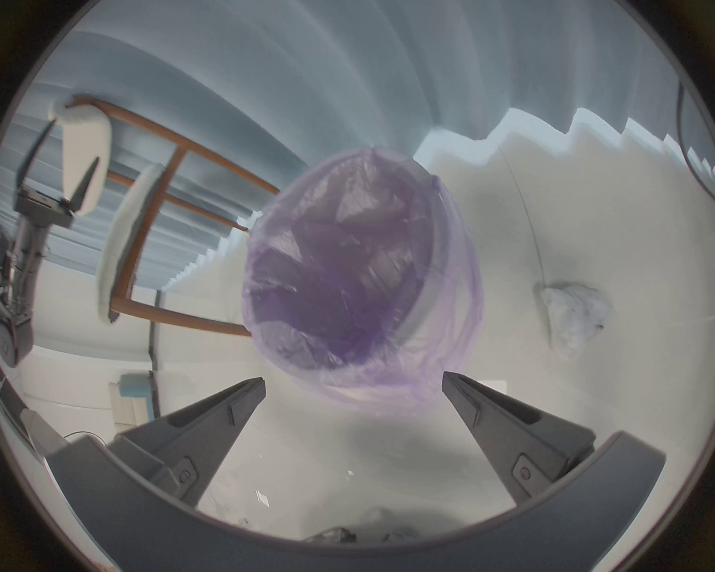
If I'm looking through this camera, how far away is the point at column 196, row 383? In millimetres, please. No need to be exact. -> 810
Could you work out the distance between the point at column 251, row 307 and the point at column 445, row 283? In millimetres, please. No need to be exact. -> 192
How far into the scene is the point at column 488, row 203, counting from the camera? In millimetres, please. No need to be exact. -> 311
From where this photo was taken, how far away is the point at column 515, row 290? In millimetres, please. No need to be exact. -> 264
